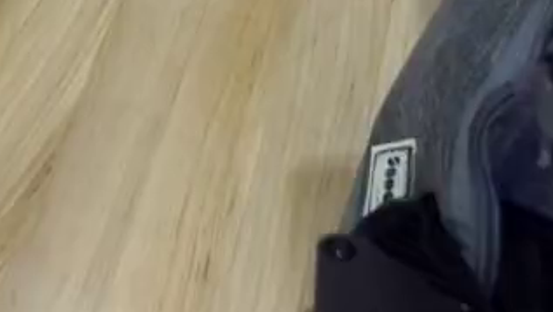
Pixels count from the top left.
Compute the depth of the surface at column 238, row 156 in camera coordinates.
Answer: around 28.4 cm
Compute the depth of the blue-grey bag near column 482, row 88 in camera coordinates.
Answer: around 17.7 cm
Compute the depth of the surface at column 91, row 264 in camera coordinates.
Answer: around 26.7 cm
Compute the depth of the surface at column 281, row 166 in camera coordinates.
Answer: around 28.0 cm
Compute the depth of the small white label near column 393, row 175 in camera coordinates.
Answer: around 19.5 cm
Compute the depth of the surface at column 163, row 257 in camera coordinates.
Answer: around 26.6 cm
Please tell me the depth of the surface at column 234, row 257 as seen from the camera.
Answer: around 26.3 cm
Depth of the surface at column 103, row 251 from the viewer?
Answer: around 26.9 cm
